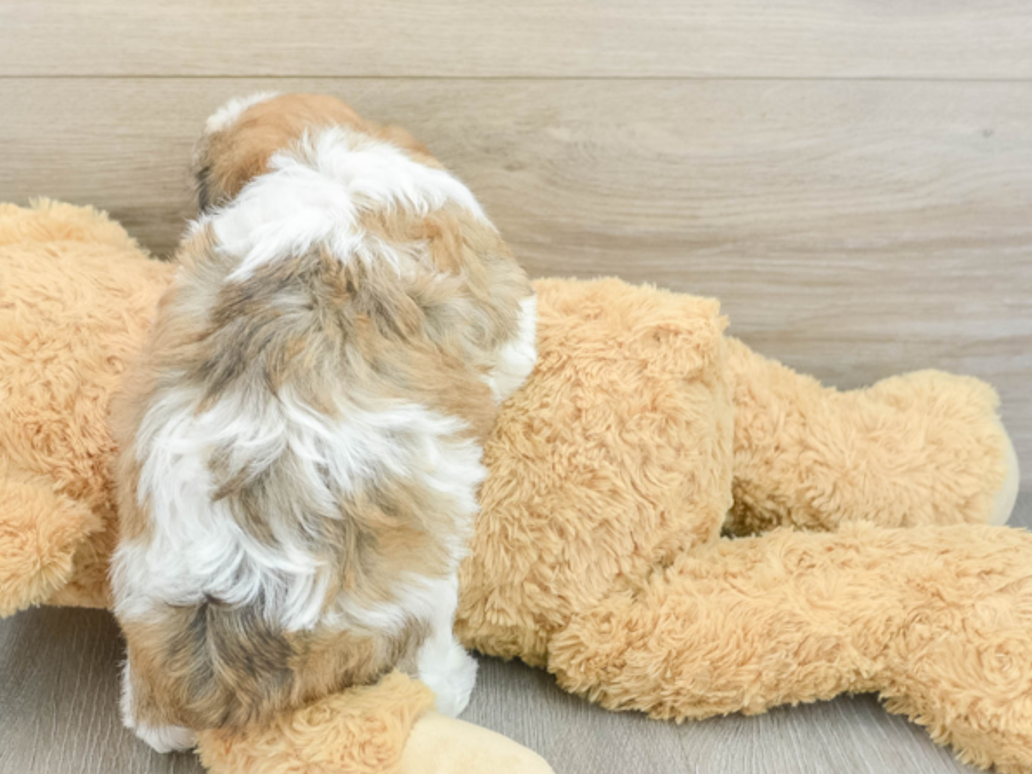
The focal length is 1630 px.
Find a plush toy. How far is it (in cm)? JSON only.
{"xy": [544, 539], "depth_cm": 69.8}
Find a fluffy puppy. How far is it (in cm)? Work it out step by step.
Location: (309, 423)
Edge pixels: (241, 724), (366, 122)
Apparent size = sqrt((366 - 241)^2 + (724 - 122)^2) = 615 px
True size ≈ 23.5 cm
Distance = focal length * true size / apparent size = 1630 * 23.5 / 615 = 62.3 cm
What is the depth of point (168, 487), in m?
0.613
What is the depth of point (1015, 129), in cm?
77.7
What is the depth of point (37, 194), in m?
0.819
